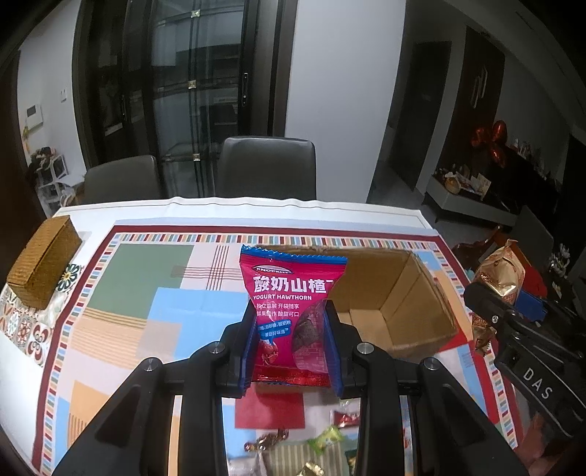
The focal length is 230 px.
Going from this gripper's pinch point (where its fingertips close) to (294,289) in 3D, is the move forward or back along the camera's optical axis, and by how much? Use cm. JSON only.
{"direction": "back", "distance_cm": 2.5}

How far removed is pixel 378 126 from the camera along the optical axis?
1.116 m

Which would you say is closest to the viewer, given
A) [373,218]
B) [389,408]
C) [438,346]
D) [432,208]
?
[389,408]

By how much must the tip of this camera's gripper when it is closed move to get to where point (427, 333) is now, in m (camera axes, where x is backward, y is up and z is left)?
(-0.118, -0.080, -0.186)

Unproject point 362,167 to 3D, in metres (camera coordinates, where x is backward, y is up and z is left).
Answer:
(-1.308, 0.514, -0.452)

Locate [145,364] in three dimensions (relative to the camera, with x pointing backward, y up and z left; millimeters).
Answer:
(-60, -41, 51)

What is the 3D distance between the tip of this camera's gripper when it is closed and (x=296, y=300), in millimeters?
30

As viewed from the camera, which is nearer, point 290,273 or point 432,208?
point 290,273

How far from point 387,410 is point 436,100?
3056 millimetres

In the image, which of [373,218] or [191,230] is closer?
[191,230]

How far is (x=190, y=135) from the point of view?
4.074 ft

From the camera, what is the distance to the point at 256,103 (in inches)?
44.00

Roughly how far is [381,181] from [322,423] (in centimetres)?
285.2

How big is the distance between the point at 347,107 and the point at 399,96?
8.024ft

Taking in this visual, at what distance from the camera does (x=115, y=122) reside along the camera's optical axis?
1.291 m

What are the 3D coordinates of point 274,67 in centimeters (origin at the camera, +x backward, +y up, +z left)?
(-92.2, 98.0, 8.6)

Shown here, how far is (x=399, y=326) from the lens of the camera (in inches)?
12.64

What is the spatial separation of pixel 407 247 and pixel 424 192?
2.255 meters

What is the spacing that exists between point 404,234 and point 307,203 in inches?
11.69

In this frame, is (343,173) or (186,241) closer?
(186,241)

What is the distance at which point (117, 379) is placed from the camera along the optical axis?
0.236m

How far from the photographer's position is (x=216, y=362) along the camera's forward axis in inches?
2.65

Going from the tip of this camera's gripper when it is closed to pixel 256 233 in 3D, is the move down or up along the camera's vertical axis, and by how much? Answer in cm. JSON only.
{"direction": "up", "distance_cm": 7.0}

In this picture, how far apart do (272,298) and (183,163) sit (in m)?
1.603

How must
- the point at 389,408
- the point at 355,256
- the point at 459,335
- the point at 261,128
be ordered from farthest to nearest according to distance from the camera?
the point at 261,128 > the point at 459,335 > the point at 355,256 > the point at 389,408

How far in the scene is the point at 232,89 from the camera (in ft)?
3.476

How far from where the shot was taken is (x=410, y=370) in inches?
2.55
